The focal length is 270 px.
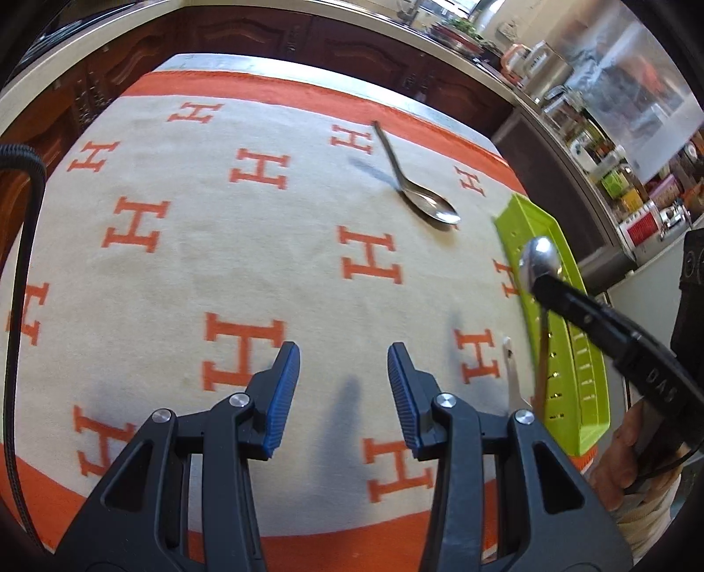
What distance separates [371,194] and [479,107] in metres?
0.90

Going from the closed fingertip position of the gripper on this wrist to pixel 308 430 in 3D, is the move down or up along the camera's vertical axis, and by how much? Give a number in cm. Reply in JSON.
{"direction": "down", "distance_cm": 5.4}

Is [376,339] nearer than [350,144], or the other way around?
[376,339]

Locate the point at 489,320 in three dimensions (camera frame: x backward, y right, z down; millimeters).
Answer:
(-229, 137, 41)

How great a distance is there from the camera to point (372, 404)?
0.16m

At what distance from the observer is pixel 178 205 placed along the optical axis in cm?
17.3

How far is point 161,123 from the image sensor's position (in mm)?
204

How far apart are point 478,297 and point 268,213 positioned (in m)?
0.20

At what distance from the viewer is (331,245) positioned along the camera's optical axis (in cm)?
20.4

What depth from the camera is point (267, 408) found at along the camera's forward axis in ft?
0.24

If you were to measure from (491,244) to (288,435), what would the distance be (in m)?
0.29

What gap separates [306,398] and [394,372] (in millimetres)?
71

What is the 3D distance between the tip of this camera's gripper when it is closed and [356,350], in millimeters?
44

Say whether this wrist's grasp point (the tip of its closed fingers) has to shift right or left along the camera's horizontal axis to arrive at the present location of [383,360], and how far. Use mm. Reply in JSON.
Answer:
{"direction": "right", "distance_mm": 26}

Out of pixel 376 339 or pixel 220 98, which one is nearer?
pixel 376 339

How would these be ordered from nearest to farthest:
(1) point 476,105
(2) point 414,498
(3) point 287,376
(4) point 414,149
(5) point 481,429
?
(5) point 481,429 < (3) point 287,376 < (2) point 414,498 < (4) point 414,149 < (1) point 476,105

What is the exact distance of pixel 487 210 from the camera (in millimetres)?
323

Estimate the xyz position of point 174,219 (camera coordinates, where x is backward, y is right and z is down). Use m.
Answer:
(-0.167, -0.124, -0.042)

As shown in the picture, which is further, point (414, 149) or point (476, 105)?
point (476, 105)

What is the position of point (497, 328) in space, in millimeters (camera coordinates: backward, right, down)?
(-228, 147, 49)

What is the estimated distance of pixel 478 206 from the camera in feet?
1.04

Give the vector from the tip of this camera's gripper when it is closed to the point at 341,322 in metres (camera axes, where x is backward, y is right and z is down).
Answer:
(-0.047, -0.002, -0.005)

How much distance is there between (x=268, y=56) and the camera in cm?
56.4

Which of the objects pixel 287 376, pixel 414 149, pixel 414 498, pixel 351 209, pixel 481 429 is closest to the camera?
pixel 481 429

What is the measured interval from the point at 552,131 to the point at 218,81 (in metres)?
1.04

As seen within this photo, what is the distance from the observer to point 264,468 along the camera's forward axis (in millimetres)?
119

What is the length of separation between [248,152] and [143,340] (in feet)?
0.60
